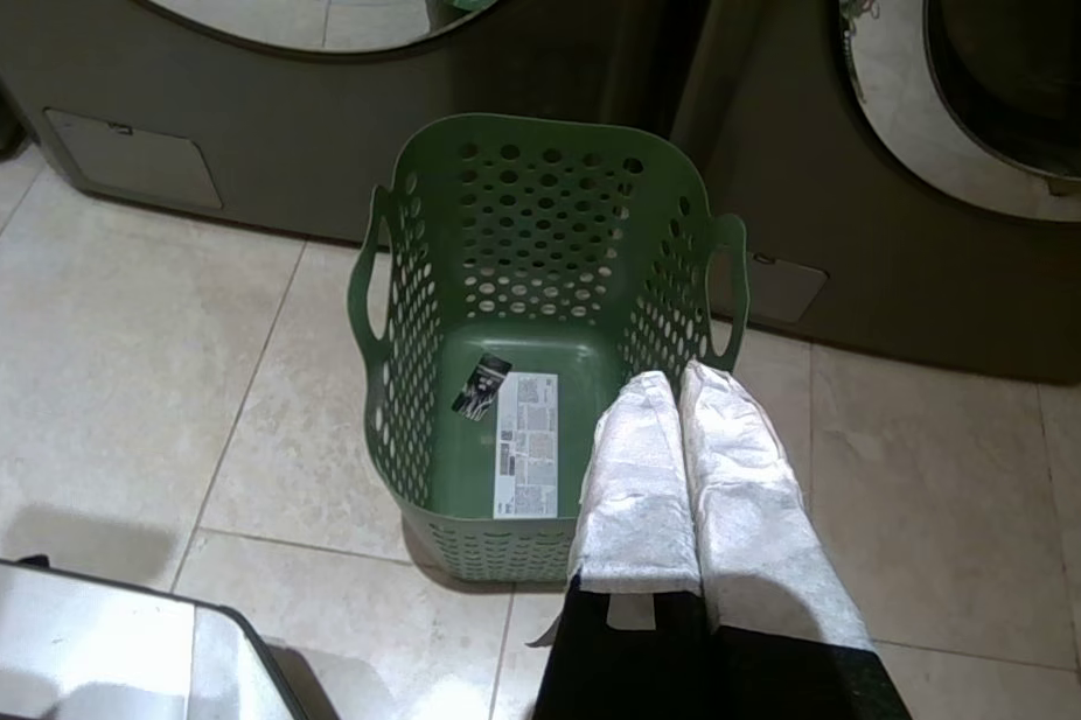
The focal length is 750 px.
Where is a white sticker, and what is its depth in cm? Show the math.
Location: (528, 444)
Edges: (495, 445), (558, 445)
Size in pixels = 558 - 495 = 63 px
Real size ≈ 7.4 cm
Depth = focal length * real size / size in pixels = 750 * 7.4 / 63 = 88.1 cm
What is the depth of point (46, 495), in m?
0.77
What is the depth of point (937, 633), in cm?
86.9
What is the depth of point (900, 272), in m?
0.86
